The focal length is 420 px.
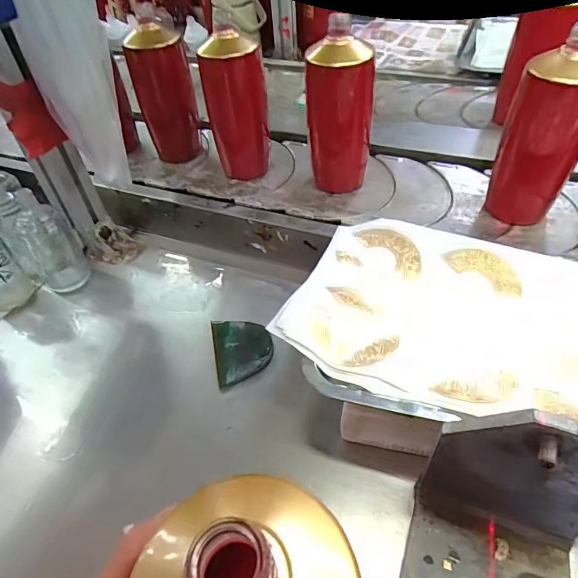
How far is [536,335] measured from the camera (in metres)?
0.366

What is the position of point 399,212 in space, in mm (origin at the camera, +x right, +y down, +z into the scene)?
(144, -100, 551)

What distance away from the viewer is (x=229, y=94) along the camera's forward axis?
0.546 m

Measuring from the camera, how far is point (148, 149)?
694 mm

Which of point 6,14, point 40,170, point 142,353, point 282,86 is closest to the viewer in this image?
point 6,14

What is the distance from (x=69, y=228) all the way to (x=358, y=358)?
15.22 inches

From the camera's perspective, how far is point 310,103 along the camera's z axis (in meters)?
0.512

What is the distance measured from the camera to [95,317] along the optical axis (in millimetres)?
582

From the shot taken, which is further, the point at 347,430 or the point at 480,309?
the point at 480,309

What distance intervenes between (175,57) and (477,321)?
0.511m

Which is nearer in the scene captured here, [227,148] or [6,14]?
[6,14]

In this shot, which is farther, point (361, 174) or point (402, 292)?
point (361, 174)

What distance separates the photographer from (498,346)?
0.357m

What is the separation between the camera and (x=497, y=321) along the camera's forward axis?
14.97 inches

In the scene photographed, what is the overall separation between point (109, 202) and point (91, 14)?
0.266 metres

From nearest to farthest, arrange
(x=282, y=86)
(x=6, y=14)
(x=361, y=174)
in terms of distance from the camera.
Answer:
(x=6, y=14) → (x=361, y=174) → (x=282, y=86)

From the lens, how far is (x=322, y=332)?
1.159 ft

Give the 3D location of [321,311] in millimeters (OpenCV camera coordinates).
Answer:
(28, 19, 367)

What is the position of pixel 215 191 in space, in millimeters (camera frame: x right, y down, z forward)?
(-103, -136, 587)

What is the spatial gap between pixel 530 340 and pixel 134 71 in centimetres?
57.5

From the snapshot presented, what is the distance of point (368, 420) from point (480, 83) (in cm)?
73.9

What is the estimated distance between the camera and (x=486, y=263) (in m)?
0.420

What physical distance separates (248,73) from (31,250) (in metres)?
0.338
